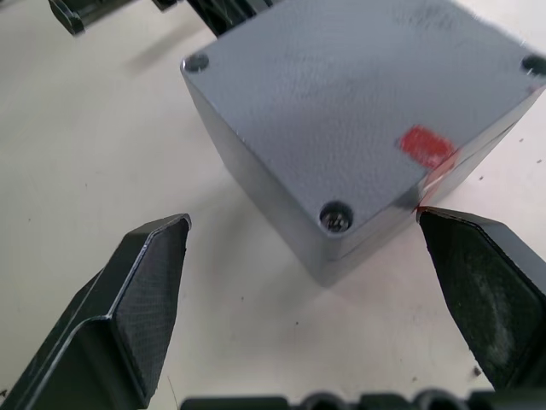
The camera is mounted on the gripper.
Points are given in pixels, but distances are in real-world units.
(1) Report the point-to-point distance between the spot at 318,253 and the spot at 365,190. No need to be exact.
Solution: 2 cm.
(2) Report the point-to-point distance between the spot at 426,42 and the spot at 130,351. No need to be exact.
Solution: 10 cm.
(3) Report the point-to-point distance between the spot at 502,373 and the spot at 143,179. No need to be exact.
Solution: 13 cm.
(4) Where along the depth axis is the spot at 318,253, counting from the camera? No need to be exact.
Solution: 9 cm.
